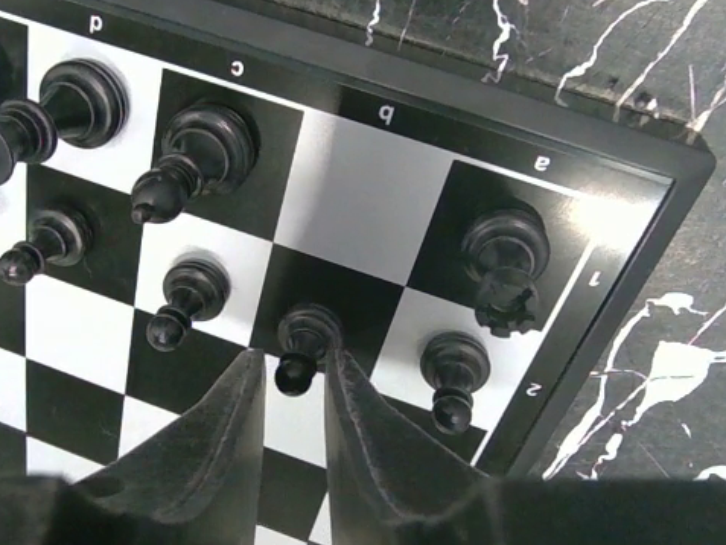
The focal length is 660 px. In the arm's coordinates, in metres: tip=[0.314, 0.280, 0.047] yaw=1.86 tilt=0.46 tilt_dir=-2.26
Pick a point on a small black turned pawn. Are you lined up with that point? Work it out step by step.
Small black turned pawn: at (194, 286)
Going straight down, the gripper lands at: (293, 367)
Gap right in the image: about -0.026 m
Gap up in the image: about 0.014 m
Image right, in the arm's axes = (cos(yaw), sin(yaw)) = (cos(1.86), sin(1.86)) = (-0.285, 0.958)
Image up, in the arm's axes = (-sin(yaw), cos(yaw)) = (-0.958, -0.285)
Move = gap right * image right + gap up * image up = -0.026 * (-0.285, 0.958) + 0.014 * (-0.958, -0.285) = (-0.006, -0.029) m
Goal = tip + move = (0.314, 0.280) + (-0.006, -0.029) = (0.308, 0.251) m
Length of the move = sqrt((-0.006)^2 + (-0.029)^2) = 0.030 m
Lined up (within 0.02 m)? 0.030 >= 0.02, so no
